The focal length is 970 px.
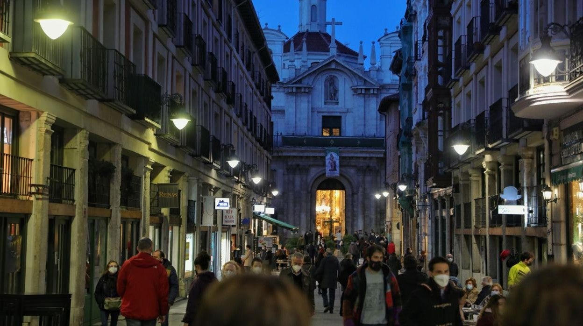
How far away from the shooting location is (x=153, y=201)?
25547mm

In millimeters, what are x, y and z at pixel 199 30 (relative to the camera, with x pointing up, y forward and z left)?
(4235, 31094, 2950)

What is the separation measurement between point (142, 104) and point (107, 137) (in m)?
1.88

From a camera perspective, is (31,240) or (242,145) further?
(242,145)

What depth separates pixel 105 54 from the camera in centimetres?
1764

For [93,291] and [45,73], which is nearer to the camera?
[45,73]

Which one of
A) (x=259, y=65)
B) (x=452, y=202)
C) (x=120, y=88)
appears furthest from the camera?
(x=259, y=65)

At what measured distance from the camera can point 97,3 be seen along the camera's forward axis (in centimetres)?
1861

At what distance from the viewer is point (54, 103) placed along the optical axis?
1555 cm

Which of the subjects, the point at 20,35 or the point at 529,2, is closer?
the point at 20,35

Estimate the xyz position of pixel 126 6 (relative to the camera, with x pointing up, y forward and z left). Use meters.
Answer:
(3.34, 20.80, 3.52)

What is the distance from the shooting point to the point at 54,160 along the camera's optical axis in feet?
56.3

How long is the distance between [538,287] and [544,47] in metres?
14.2

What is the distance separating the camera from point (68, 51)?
50.3ft

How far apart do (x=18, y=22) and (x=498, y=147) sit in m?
15.2

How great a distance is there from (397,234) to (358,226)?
41.8 ft

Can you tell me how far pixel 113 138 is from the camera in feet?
64.8

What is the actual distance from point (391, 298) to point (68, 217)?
815 centimetres

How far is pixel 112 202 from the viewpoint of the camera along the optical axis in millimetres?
20516

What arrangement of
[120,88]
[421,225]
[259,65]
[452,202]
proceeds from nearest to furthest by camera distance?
[120,88]
[452,202]
[421,225]
[259,65]

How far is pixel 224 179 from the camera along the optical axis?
39.5 m

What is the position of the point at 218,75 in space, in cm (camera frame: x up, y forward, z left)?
(322, 3578, 267)

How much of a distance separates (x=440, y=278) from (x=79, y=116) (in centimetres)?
955
